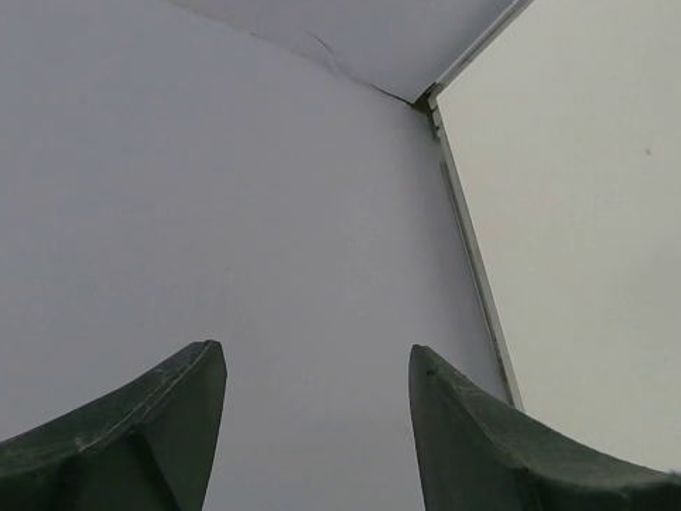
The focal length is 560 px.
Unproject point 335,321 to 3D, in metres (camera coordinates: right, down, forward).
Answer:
(-0.005, 0.061, 0.506)

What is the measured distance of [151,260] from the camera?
42.4cm

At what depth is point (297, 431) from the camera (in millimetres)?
426

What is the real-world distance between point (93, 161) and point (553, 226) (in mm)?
421

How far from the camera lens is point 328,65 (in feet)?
2.290

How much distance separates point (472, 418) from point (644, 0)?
1.835 ft

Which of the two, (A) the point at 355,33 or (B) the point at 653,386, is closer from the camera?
(B) the point at 653,386

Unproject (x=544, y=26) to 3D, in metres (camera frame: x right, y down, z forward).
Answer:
(0.219, -0.245, 0.609)

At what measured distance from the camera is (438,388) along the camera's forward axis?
0.345 feet

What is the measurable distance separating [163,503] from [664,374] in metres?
0.446

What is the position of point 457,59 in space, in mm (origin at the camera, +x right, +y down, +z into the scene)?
(149, -250, 725)

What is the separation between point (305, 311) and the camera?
0.491 metres

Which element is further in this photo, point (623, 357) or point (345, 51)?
point (345, 51)

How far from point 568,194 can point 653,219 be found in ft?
0.294

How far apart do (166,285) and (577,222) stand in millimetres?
376

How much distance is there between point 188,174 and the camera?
0.487 m

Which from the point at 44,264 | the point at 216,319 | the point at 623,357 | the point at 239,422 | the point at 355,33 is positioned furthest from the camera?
the point at 355,33

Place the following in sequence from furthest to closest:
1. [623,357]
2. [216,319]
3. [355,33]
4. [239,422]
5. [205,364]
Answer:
1. [355,33]
2. [623,357]
3. [216,319]
4. [239,422]
5. [205,364]

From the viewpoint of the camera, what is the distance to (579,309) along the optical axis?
0.504m

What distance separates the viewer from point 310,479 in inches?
16.25

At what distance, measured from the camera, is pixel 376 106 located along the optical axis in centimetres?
72.6

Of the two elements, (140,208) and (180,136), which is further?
(180,136)

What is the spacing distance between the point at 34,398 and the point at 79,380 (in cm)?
2.9
